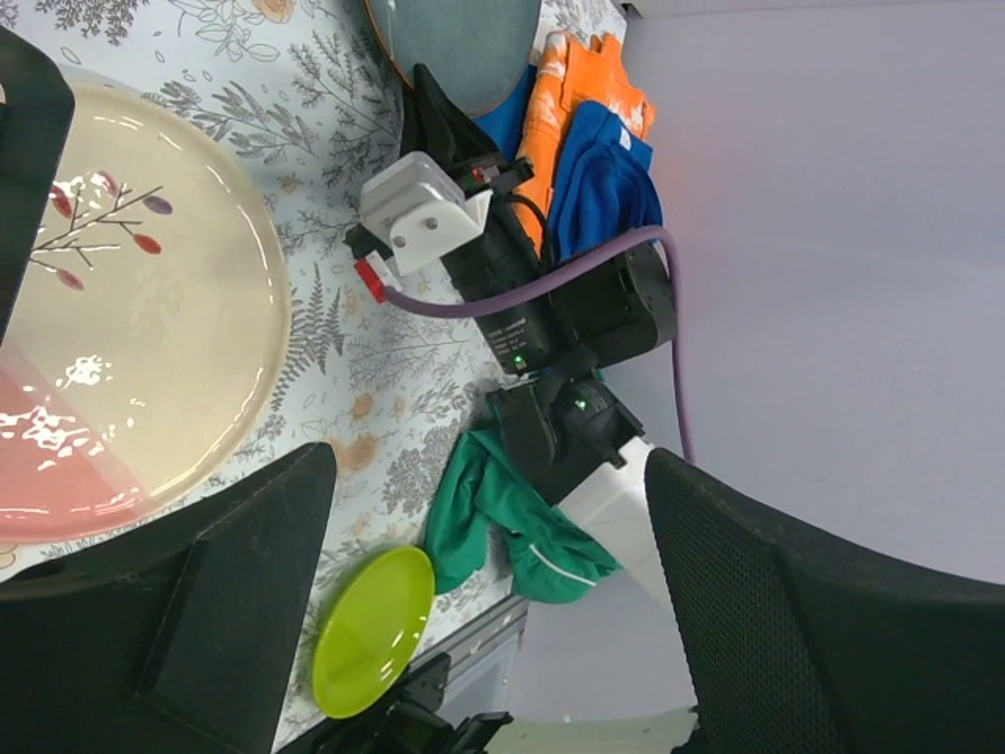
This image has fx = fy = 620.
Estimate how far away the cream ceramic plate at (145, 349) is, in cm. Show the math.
True size ~ 20.6 cm
Edge pixels: (91, 534), (203, 136)
Size in pixels = sqrt((203 - 91)**2 + (534 - 136)**2) = 413 px
Depth = focal length * true size / size in pixels = 620 * 20.6 / 413 = 30.9 cm
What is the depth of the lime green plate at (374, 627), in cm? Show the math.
True size ~ 14.9 cm
Edge pixels: (331, 714), (414, 549)
Size in pixels = sqrt((414 - 331)**2 + (714 - 549)**2) = 185 px
Depth = focal length * true size / size in pixels = 620 * 14.9 / 185 = 49.9 cm
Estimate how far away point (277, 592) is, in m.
0.111
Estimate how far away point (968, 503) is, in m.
0.590
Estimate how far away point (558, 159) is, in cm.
52.9
